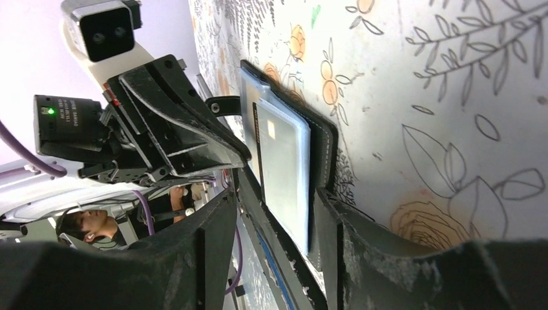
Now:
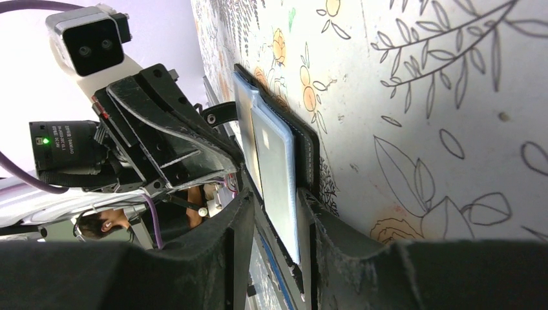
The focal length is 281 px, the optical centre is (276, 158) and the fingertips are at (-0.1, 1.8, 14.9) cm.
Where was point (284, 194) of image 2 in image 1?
[293, 188]
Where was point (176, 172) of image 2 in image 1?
[181, 161]
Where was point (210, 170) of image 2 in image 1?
[217, 162]
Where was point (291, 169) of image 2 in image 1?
[305, 161]
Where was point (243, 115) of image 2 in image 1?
[249, 111]
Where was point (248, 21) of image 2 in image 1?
[261, 18]
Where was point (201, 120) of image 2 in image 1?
[210, 114]
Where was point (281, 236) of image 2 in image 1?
[289, 231]
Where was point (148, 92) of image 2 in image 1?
[159, 82]
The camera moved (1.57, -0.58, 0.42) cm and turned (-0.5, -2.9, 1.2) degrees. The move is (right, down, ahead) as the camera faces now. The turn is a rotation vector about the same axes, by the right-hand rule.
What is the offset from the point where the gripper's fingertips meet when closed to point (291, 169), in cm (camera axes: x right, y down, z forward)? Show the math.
In image 1: (305, 161)
Lens distortion: small
Without the rotation = (305, 161) rotated by (0.5, 2.9, -1.2) degrees = (319, 158)
Disparity in x = 319 - 291 = 28 px
Pixels from centre = 319 - 276 = 43 px
Depth = (focal length × move right - pixels from centre × move ahead) / disparity = (281 × 1.57 - 43 × 0.42) / 28 = (441.17 - 18.06) / 28 = 423.11 / 28 = 15.1 cm
Right of the camera = (x - centre x) × depth / focal length = (291 - 276) × 15.1 / 281 = 0.8 cm
Down from the camera = (y - centre y) × depth / focal length = (169 - 158) × 15.1 / 281 = 0.6 cm
From the fingertips = (right, down, depth) - fingertips = (0.8, 0.6, 15.1) - (-0.1, 1.8, 14.9) = (0.9, -1.2, 0.2) cm
Is that point where the fingertips would close? maybe
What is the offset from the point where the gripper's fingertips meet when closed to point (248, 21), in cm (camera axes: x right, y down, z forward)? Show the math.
In image 1: (261, 18)
Lens distortion: small
Without the rotation = (261, 18) rotated by (0.5, 2.9, -1.2) degrees = (272, 15)
Disparity in x = 272 - 248 = 24 px
Pixels from centre = 272 - 276 = -4 px
Depth = (focal length × move right - pixels from centre × move ahead) / disparity = (281 × 1.57 - (-4) × 0.42) / 24 = (441.17 - (-1.68)) / 24 = 442.85 / 24 = 18.5 cm
Right of the camera = (x - centre x) × depth / focal length = (248 - 276) × 18.5 / 281 = -1.8 cm
Down from the camera = (y - centre y) × depth / focal length = (21 - 158) × 18.5 / 281 = -9.0 cm
From the fingertips = (right, down, depth) - fingertips = (-1.8, -9.0, 18.5) - (-0.1, 1.8, 14.9) = (-1.7, -10.8, 3.6) cm
Is that point where the fingertips would close? no
